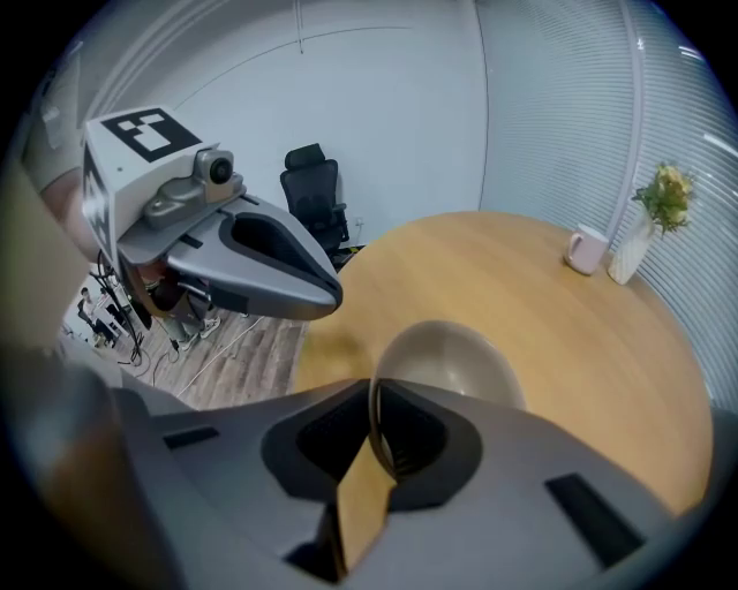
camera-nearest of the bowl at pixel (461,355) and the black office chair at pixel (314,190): the bowl
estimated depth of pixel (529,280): 0.28 metres
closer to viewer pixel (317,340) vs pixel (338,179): pixel (317,340)
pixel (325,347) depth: 0.23 metres
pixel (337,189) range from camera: 1.45 metres
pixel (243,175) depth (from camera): 1.25 metres
